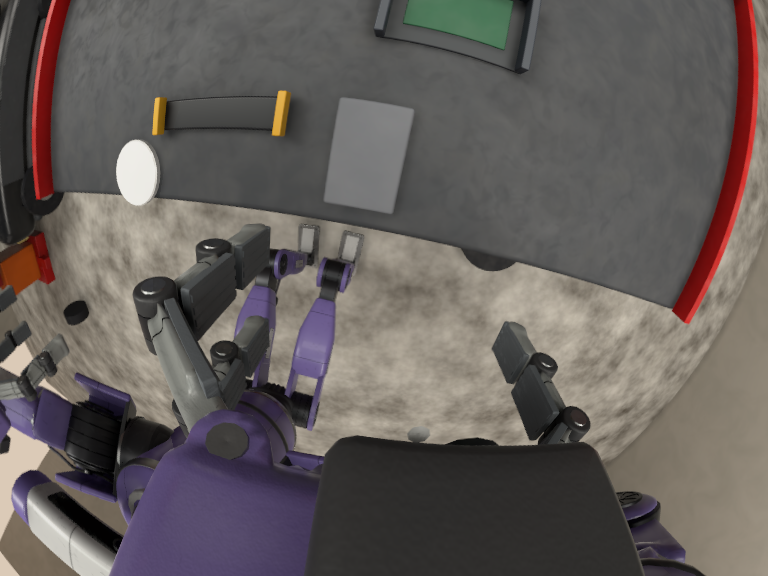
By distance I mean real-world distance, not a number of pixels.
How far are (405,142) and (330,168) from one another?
84 millimetres

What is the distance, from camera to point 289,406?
0.713m

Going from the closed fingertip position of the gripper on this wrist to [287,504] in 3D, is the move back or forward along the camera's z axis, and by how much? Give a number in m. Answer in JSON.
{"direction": "back", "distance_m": 0.122}

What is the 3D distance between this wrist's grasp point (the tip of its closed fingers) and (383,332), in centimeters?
141.4

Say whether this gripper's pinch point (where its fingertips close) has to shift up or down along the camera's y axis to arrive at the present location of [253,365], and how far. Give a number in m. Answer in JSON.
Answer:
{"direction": "down", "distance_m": 0.026}

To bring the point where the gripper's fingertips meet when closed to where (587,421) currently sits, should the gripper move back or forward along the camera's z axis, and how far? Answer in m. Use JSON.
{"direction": "back", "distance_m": 0.063}

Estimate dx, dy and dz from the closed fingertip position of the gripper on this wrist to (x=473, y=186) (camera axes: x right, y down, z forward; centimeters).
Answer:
(9.8, -12.7, 14.9)

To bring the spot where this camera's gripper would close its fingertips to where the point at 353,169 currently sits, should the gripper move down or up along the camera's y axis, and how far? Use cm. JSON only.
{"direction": "up", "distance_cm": 14.0}

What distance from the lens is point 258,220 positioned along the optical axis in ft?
4.200

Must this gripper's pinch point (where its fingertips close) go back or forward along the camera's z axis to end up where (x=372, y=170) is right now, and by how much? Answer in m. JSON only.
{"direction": "forward", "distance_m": 0.140}

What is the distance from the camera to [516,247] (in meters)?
0.333

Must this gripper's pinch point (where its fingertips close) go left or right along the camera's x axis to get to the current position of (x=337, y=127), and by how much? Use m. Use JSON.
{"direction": "left", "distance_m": 0.050}

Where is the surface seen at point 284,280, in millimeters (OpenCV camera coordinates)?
(-503, -38, 1429)

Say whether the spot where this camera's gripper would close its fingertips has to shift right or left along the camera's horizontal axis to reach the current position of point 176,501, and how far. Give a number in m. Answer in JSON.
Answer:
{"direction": "left", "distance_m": 0.031}

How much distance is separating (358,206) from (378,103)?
115 mm

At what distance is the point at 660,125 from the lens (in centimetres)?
22.7

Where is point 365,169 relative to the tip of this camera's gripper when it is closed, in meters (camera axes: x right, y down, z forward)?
(-0.021, -0.140, 0.140)

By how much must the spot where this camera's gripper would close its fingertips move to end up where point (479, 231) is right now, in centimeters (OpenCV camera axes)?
(11.0, -8.0, 17.4)

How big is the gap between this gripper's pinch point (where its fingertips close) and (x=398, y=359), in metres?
1.539

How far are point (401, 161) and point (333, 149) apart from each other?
0.240 feet
